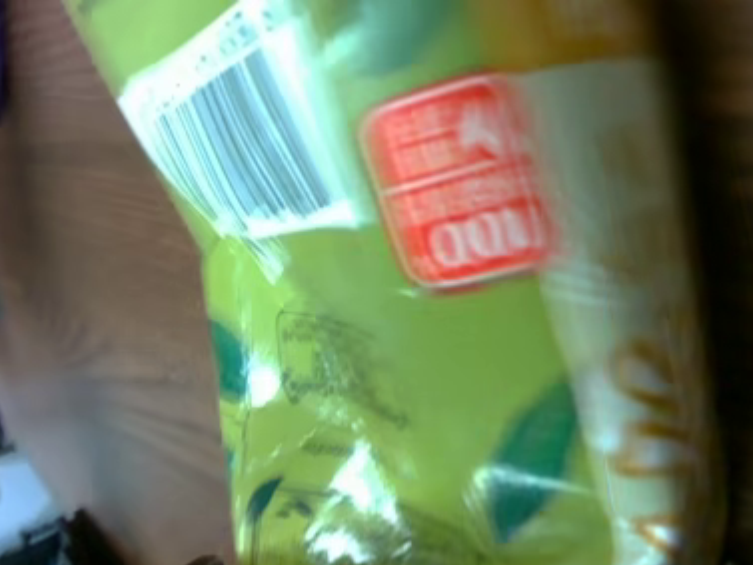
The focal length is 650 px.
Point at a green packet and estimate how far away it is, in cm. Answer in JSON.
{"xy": [410, 152], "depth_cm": 6.5}
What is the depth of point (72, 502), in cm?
54.7
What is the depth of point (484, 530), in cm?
7.6
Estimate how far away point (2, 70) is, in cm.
30.4
